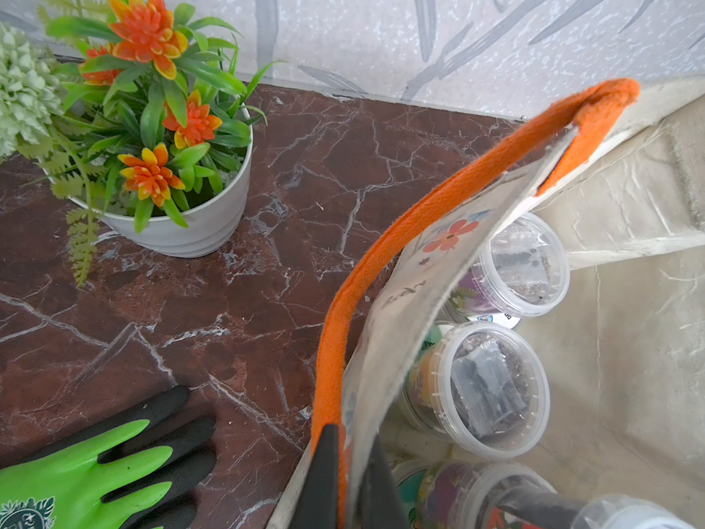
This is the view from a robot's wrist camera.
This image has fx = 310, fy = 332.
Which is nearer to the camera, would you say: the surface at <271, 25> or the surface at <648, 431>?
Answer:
the surface at <648, 431>
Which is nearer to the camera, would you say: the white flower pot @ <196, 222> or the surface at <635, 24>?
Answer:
the white flower pot @ <196, 222>
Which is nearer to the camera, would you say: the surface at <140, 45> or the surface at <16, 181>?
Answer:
the surface at <140, 45>
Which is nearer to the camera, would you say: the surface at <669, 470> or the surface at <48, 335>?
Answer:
the surface at <669, 470>
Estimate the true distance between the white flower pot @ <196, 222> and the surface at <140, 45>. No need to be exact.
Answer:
around 101 mm
